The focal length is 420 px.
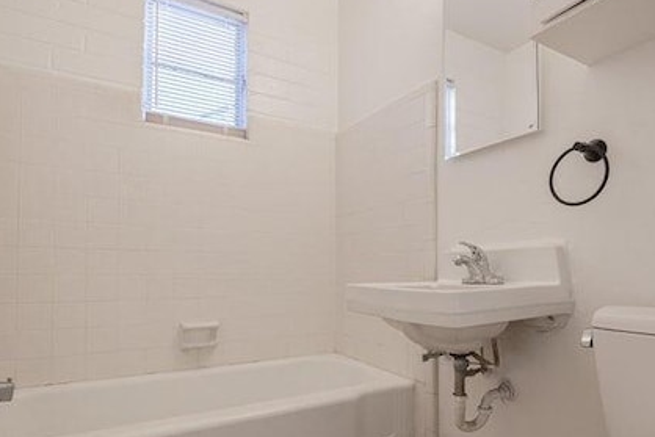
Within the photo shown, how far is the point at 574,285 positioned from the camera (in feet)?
3.96

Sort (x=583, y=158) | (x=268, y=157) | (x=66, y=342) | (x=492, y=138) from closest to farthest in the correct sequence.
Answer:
(x=583, y=158)
(x=492, y=138)
(x=66, y=342)
(x=268, y=157)

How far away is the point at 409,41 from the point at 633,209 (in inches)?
53.2

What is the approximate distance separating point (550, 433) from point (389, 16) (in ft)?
6.66

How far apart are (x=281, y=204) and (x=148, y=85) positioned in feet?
2.78

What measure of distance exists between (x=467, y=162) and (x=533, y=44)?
0.46 metres

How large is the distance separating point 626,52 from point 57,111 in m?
2.15

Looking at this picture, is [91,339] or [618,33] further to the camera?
[91,339]

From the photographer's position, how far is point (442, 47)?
1.84 m

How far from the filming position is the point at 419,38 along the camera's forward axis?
6.58 ft

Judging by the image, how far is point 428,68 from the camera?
1929mm

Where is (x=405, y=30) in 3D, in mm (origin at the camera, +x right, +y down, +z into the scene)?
(391, -897, 2105)

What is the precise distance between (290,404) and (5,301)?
1.25 meters

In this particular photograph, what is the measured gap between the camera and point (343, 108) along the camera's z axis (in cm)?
257

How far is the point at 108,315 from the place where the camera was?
1.98m

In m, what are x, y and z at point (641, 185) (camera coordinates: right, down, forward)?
(0.86, -0.09, 1.06)

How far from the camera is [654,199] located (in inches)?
40.7

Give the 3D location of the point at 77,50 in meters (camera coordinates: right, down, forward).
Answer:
(-1.07, -0.72, 2.06)

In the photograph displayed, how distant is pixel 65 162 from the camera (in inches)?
78.0

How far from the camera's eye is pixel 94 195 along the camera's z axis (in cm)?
201

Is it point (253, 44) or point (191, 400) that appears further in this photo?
point (253, 44)

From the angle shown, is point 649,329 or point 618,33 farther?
point 618,33

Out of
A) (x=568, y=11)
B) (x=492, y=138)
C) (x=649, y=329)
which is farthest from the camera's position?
(x=492, y=138)
